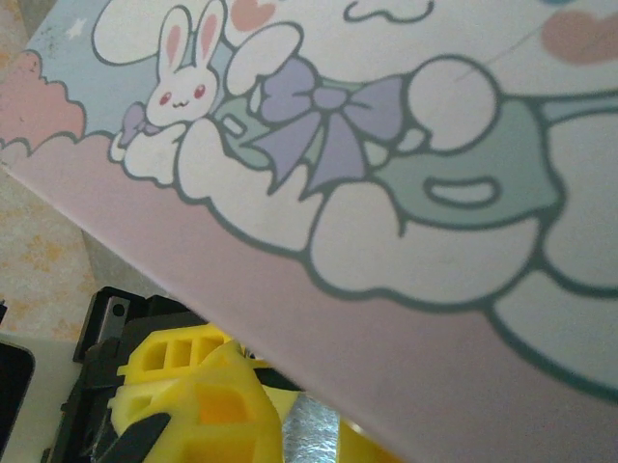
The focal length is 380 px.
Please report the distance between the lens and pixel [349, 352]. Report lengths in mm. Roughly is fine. about 66 mm
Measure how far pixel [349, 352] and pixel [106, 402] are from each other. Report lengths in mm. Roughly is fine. about 121 mm
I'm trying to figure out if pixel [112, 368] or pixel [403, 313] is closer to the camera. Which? pixel [403, 313]
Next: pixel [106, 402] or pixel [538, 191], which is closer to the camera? pixel [538, 191]
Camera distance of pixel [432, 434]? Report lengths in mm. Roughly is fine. about 61 mm
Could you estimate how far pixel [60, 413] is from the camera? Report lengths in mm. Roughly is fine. about 144 mm
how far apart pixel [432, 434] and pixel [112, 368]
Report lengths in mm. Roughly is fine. about 128 mm
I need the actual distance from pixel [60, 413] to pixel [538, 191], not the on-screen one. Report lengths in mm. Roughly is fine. about 175 mm
